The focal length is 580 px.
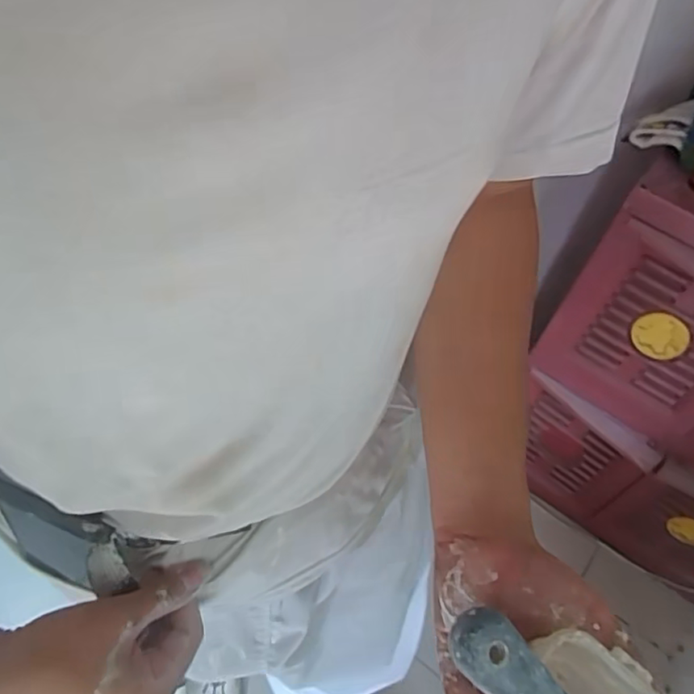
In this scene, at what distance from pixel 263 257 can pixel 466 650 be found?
20.2 centimetres

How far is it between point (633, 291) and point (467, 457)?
0.81m

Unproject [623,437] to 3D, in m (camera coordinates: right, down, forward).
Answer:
(0.567, 0.195, 1.194)

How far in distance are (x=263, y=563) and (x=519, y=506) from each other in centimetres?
17.1

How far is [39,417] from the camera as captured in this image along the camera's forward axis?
21.2 cm

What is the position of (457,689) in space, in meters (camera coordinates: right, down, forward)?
(0.059, 0.186, 0.291)

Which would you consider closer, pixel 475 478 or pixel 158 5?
pixel 158 5

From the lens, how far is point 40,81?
0.14m

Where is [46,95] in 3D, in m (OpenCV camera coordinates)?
(-0.071, -0.058, 0.144)

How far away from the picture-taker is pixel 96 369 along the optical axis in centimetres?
20.1

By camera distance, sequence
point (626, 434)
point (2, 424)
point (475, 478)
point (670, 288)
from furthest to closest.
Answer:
point (626, 434), point (670, 288), point (475, 478), point (2, 424)

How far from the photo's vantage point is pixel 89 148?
15.4 centimetres

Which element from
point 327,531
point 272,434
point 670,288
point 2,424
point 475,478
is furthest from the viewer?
point 670,288

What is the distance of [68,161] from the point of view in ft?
0.50

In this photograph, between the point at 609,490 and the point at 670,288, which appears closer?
the point at 670,288

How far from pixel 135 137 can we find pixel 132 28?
2.4 cm

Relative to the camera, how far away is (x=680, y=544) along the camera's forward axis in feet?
4.26

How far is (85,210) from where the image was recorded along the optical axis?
6.34 inches

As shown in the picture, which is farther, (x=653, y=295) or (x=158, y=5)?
(x=653, y=295)

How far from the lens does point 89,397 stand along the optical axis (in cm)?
21.1

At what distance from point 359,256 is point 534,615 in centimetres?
23.9

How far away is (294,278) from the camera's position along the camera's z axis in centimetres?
21.4
